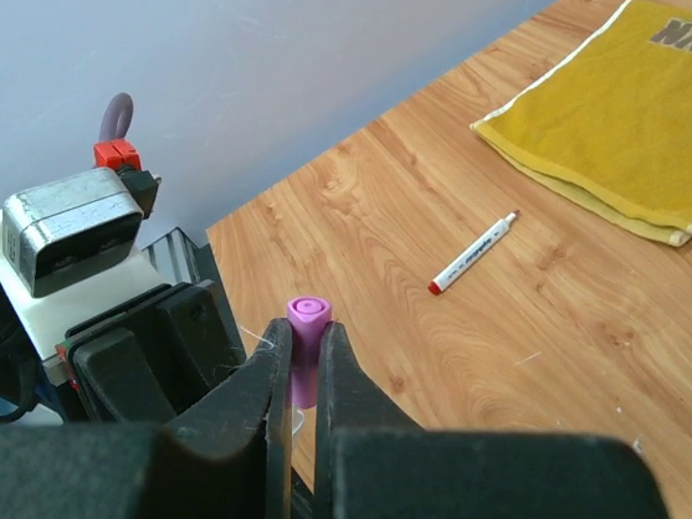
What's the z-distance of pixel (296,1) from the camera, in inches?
23.6 in.
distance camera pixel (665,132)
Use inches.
18.7 in.
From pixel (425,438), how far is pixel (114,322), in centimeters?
20.0 cm.
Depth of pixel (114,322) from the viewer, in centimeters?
20.8 cm.
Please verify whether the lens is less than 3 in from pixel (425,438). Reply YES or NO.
YES.
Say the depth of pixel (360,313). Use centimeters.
50.1 cm.
